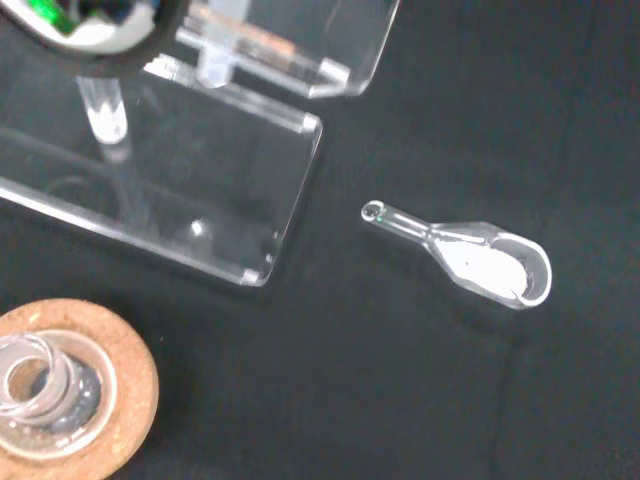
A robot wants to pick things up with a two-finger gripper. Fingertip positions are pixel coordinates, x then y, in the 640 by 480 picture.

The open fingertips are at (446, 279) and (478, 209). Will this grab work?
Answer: Yes

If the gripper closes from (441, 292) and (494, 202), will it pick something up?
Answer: Yes

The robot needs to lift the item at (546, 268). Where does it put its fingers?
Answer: [[470, 292], [484, 212]]

